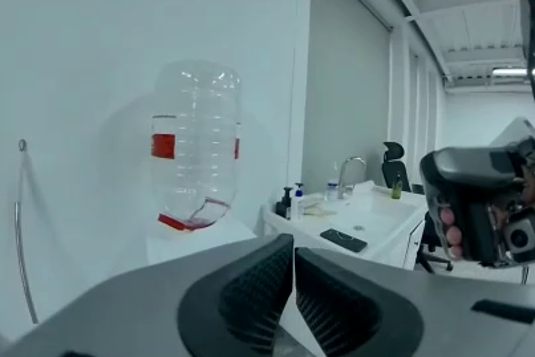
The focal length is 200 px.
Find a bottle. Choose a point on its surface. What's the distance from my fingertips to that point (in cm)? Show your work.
Where the fingertips would meet: at (306, 242), depth ≈ 11.0 cm
Bottle: at (199, 96), depth ≈ 46.5 cm
Ahead = object depth - fingertip depth = 46.5 - 11.0 = 35.5 cm
Right of the fingertips ≈ -24.1 cm
Down from the fingertips ≈ -18.9 cm
Straight-line distance = √(ahead² + right² + down²) = √(35.5² + (-24.1)² + (-18.9)²) = 46.9 cm
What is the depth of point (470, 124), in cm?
371.3
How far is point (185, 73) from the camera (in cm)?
44.0
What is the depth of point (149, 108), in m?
0.556
